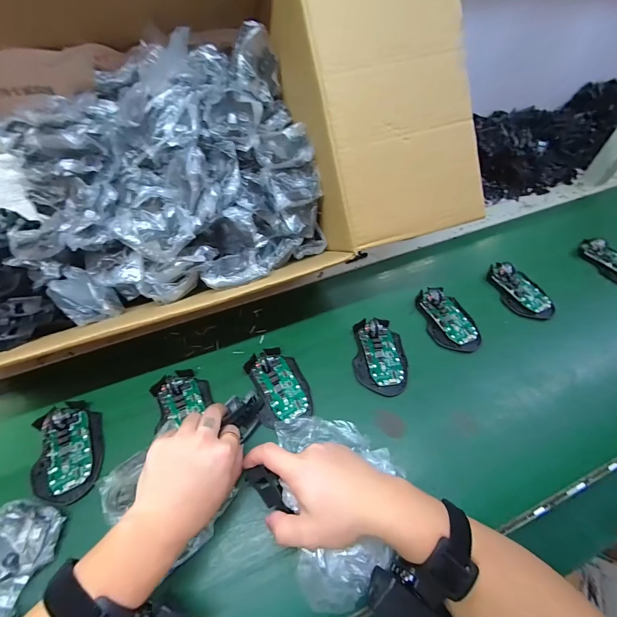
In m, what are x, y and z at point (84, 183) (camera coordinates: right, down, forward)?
(-0.270, -0.151, 0.386)

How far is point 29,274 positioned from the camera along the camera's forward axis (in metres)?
0.406

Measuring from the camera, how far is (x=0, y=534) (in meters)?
0.321

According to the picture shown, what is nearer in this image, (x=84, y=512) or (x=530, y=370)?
(x=84, y=512)

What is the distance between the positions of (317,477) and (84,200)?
1.326ft

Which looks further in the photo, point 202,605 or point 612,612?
point 612,612

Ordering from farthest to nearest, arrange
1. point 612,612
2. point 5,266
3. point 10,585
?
point 612,612
point 5,266
point 10,585

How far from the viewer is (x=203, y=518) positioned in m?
0.285

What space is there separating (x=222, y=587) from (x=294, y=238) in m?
0.393

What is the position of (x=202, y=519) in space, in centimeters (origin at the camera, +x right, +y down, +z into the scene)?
(-9.4, 18.8, 28.4)

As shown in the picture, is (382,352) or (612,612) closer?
(382,352)

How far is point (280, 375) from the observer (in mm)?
438

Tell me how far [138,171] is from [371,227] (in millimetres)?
294

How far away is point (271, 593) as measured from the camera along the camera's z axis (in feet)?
1.028

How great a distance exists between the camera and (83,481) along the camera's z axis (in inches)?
14.28

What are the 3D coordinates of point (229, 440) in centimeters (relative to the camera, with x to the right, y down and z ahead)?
(-8.0, 13.4, 32.4)

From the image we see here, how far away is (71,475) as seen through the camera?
0.364 m

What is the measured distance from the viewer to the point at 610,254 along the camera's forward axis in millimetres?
568

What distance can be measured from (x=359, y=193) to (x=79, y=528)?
1.587ft

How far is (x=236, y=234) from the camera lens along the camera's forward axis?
1.322 ft

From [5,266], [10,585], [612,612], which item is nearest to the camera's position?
[10,585]

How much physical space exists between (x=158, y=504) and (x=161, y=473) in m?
0.025

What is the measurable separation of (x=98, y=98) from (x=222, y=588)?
0.599 m
